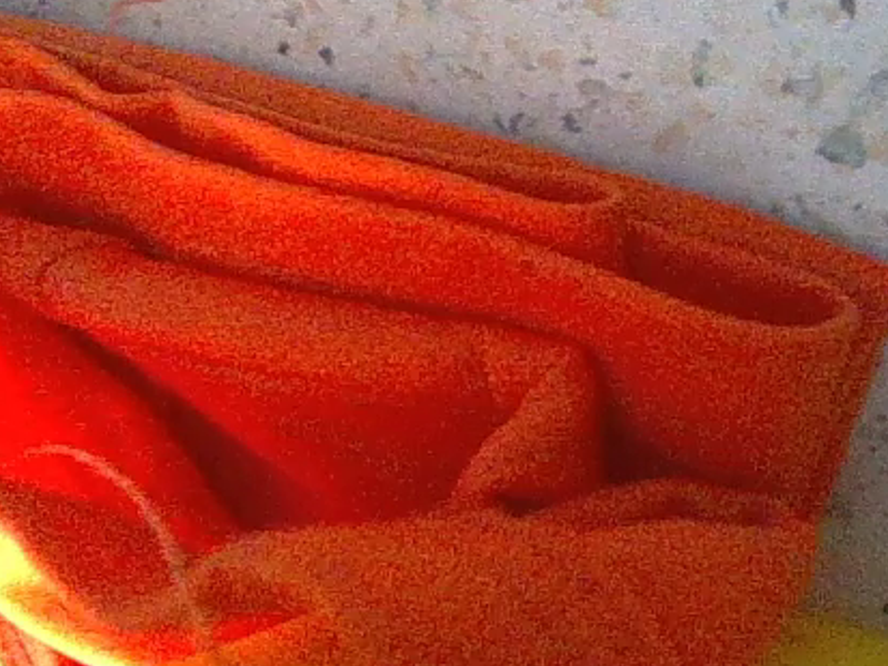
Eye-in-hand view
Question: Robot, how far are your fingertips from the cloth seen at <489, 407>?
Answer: 3 centimeters

